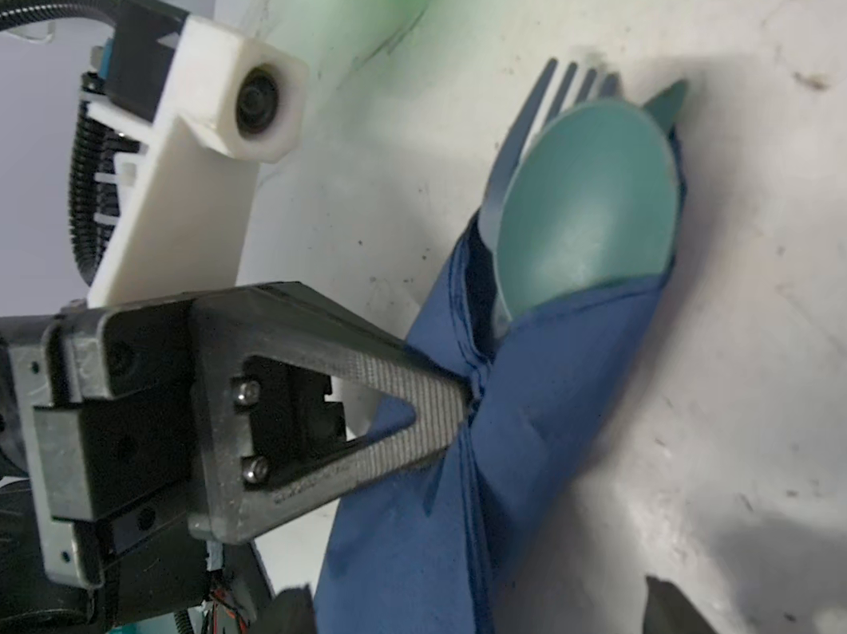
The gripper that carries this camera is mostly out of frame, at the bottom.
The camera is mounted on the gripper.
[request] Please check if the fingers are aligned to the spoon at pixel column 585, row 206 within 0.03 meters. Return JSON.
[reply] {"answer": false}
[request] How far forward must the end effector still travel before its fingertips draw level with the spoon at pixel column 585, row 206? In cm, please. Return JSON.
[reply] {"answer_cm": 4.3}
